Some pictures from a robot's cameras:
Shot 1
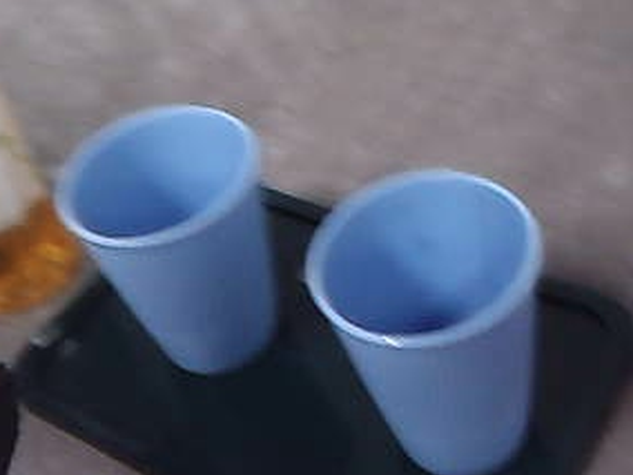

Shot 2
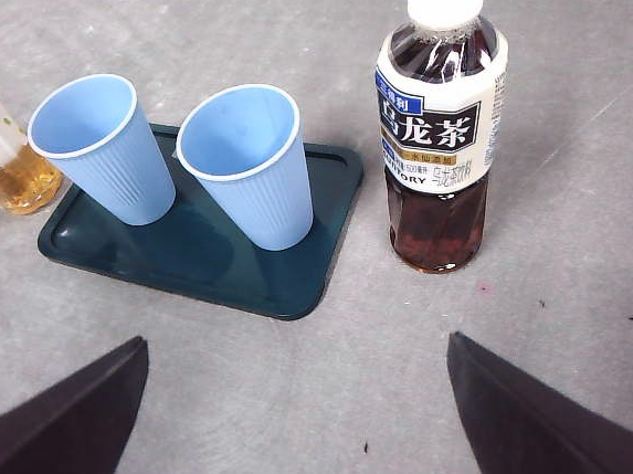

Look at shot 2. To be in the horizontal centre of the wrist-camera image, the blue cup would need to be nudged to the right.
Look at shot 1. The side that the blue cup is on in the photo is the right.
